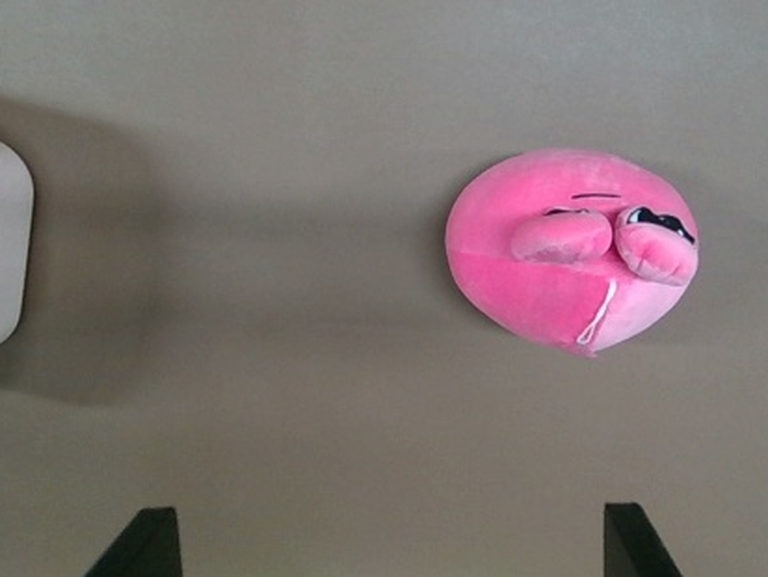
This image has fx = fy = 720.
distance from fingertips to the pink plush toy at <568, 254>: 295 millimeters
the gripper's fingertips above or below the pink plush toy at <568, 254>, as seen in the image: below
